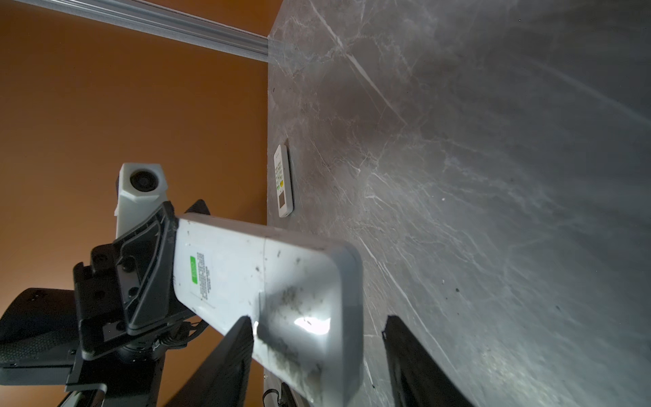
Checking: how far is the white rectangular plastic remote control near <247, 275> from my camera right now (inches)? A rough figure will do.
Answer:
approx. 4 in
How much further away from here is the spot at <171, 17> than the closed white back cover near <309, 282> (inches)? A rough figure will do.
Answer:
approx. 18 in
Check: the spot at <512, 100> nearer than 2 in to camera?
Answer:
no
